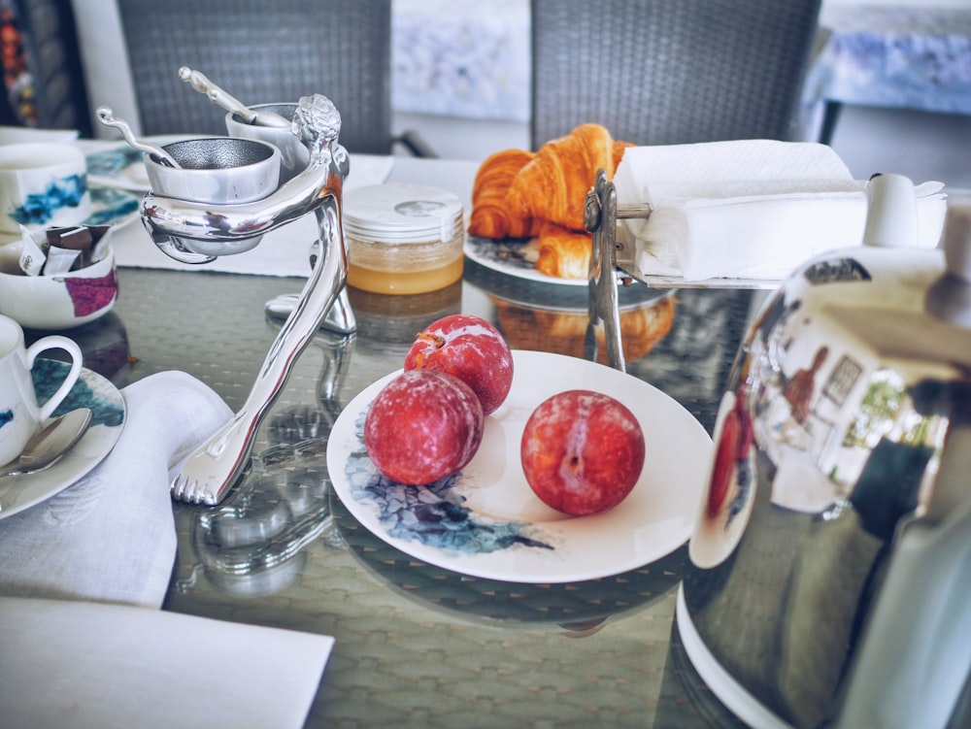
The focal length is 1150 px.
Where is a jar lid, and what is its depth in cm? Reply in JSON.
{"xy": [401, 213], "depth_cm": 73.3}
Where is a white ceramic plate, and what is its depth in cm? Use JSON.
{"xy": [508, 505], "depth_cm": 54.0}
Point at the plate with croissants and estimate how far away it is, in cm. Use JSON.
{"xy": [539, 207], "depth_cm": 78.2}
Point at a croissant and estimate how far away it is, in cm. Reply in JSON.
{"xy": [565, 175], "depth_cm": 76.8}
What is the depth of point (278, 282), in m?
0.76
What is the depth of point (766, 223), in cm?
61.8
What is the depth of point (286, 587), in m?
0.51
